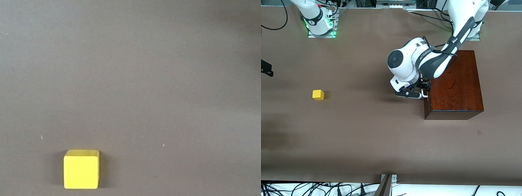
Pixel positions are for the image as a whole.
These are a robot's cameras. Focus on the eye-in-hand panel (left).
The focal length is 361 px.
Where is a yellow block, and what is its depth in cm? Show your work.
Position in the image: (83, 168)
Endpoints: (81, 149), (81, 189)
Apparent size = 189 - 149 = 40 px
True size ≈ 5.8 cm
Distance = focal length · true size / apparent size = 361 · 5.8 / 40 = 52.3 cm
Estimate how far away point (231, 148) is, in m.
0.563
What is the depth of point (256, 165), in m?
0.568
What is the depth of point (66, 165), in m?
0.521
